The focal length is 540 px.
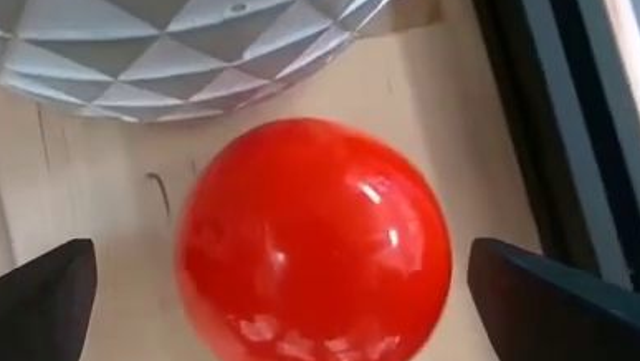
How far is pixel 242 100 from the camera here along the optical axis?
0.115m

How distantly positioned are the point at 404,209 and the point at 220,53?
0.042 m

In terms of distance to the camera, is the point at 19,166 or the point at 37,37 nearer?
the point at 37,37

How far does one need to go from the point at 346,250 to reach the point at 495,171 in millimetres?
68

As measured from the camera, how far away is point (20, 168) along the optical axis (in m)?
0.126

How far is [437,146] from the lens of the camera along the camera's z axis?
143 mm

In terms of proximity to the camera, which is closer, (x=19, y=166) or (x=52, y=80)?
(x=52, y=80)

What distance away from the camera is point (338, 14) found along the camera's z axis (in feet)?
0.255

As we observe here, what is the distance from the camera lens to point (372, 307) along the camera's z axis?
92 mm

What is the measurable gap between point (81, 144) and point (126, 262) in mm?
32

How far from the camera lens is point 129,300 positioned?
12.8 centimetres

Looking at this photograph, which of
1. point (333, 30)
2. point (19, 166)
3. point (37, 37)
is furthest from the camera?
point (19, 166)

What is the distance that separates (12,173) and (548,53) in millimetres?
135

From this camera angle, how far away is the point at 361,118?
0.461ft

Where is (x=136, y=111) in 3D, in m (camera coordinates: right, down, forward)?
(-0.037, -0.014, 0.104)

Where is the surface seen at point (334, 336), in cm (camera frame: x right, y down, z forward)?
(0.2, 2.6, 9.2)

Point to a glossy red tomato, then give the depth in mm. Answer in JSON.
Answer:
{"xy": [311, 257], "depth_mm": 91}

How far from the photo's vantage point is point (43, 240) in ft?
0.413
